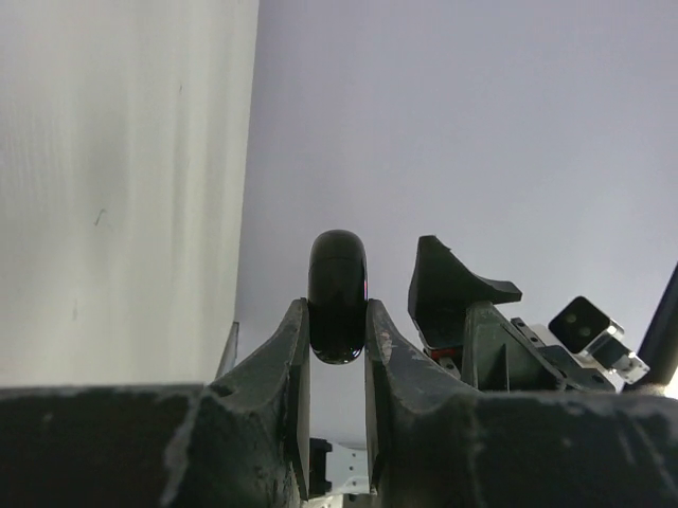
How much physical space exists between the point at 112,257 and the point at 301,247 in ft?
1.936

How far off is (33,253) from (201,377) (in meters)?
0.377

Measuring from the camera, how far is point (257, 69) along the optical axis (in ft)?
2.162

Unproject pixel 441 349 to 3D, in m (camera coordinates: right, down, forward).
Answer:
(0.075, 0.076, 0.324)

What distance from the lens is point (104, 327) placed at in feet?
0.572

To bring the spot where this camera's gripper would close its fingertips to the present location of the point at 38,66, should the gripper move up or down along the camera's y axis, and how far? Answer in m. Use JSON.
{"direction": "up", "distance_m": 0.070}

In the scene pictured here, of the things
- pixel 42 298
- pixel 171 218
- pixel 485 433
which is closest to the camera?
pixel 485 433

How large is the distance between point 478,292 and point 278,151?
47.1 centimetres

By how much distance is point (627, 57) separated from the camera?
712 millimetres

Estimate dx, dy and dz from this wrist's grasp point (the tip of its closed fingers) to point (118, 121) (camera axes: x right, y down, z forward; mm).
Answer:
(-89, -72, 15)

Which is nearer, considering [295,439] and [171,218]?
[295,439]

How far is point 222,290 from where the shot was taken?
54.8 cm

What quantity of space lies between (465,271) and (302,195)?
45.1cm

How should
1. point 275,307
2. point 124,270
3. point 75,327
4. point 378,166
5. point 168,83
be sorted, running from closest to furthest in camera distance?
point 75,327 < point 124,270 < point 168,83 < point 378,166 < point 275,307

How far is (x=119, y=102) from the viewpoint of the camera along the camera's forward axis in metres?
0.164

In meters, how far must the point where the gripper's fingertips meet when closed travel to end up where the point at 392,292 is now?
0.671

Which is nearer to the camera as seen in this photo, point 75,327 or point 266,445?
point 266,445

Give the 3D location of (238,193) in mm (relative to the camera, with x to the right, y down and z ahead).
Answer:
(-156, -88, 603)

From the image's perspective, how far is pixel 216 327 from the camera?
0.534 meters

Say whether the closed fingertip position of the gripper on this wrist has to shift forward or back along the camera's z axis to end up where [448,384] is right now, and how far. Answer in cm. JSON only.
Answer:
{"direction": "back", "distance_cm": 7.2}

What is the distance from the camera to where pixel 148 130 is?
20.2 centimetres

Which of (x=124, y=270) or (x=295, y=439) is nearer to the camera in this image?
(x=295, y=439)

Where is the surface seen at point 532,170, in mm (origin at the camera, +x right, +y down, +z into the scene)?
(345, -152, 761)

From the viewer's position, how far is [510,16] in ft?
2.207

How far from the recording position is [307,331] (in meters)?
0.124

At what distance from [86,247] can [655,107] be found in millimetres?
928

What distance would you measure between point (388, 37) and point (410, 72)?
65mm
